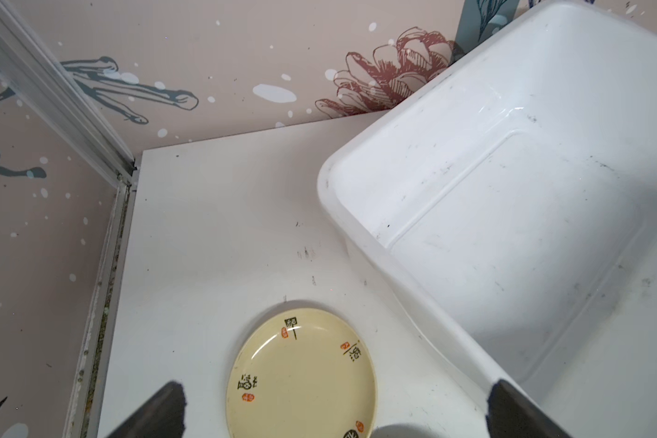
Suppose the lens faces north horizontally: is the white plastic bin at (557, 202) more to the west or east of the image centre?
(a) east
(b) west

a

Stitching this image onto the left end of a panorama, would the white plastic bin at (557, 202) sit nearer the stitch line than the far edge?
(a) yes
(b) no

a

